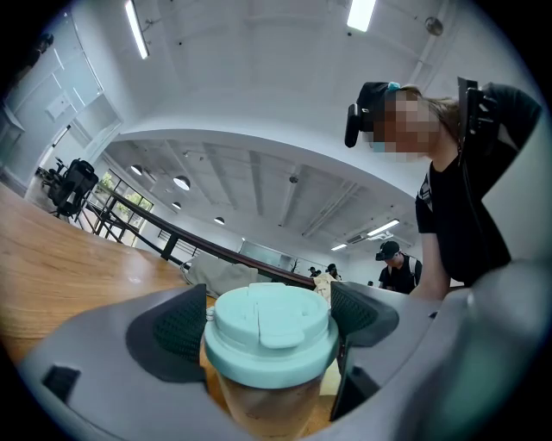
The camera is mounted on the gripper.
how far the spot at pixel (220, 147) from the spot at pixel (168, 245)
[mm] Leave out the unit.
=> 3523
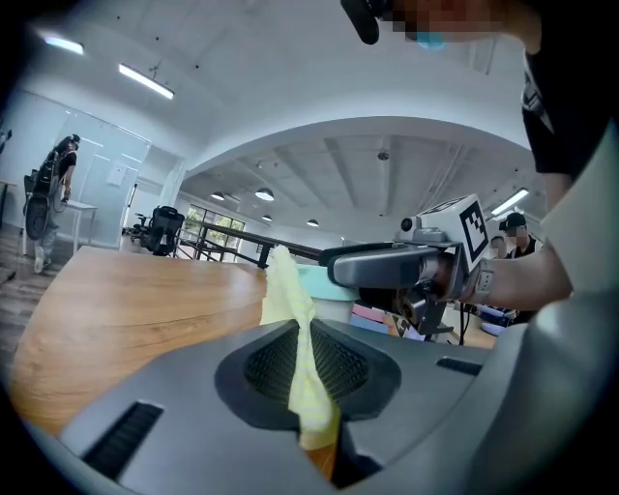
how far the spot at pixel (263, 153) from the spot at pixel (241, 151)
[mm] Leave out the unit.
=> 2412
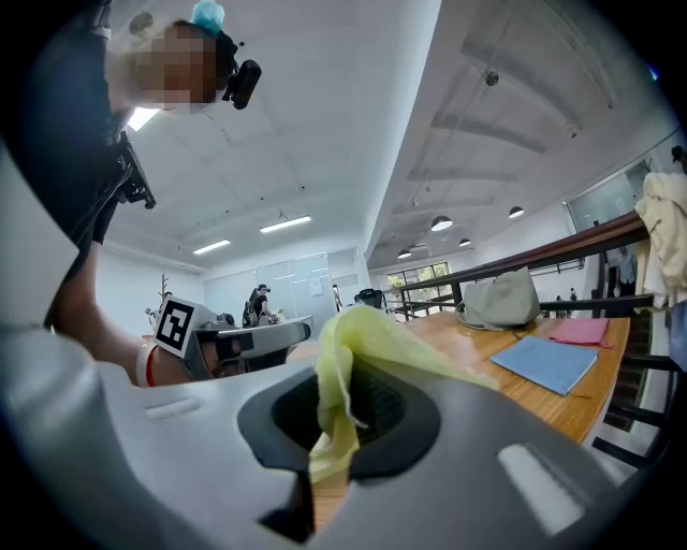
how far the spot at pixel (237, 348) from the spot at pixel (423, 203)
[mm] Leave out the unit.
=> 5724
